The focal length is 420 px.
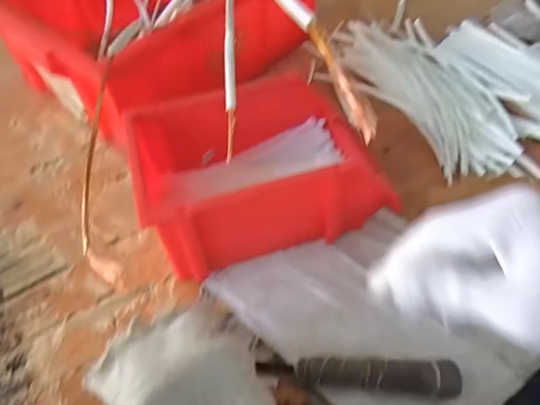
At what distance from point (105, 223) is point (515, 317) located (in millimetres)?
422

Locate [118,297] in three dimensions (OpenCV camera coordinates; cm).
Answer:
(-15.3, 9.6, 42.7)

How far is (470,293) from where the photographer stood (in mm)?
227

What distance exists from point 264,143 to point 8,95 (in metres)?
0.42

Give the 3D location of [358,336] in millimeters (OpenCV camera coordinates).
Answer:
(80, 122, 388)

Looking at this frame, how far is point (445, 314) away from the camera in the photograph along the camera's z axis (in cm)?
23.0

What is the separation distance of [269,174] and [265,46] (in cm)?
23.3

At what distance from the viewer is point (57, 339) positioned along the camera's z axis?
1.306 ft

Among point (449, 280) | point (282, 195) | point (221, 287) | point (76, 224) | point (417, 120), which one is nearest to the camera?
point (449, 280)

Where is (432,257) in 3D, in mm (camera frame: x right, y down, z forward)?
(91, 31, 240)

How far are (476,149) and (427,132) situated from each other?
61mm

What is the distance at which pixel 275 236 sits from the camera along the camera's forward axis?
424 millimetres

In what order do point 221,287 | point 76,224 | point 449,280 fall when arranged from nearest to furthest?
1. point 449,280
2. point 221,287
3. point 76,224

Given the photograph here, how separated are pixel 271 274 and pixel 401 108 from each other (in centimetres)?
30.2

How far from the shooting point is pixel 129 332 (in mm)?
320

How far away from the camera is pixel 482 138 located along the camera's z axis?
0.53 meters

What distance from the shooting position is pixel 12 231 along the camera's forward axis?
48.3 cm

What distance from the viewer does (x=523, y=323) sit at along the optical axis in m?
0.21

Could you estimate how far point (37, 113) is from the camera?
618 millimetres

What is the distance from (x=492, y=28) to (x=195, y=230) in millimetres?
554

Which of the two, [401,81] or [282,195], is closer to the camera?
[282,195]

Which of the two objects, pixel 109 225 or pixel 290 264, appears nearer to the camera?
pixel 290 264
